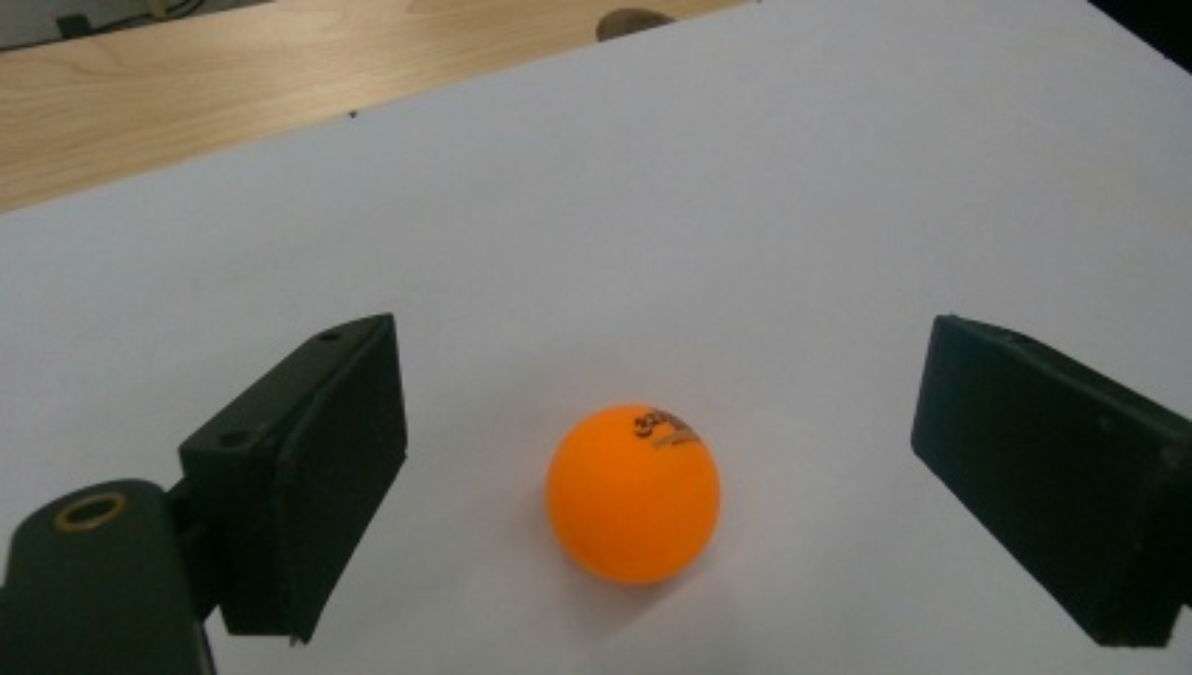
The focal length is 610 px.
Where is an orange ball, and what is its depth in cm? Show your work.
Pixel: (633, 496)
Endpoints: (632, 406), (632, 583)
Apparent span = 583 - 406 = 177 px
Physical span ≈ 3.9 cm
Distance from the camera = focal length × physical span / apparent span = 610 × 3.9 / 177 = 13.4 cm
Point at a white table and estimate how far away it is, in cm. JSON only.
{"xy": [785, 212], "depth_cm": 22.4}
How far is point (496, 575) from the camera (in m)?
0.148
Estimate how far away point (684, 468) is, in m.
0.130
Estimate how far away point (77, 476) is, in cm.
14.5
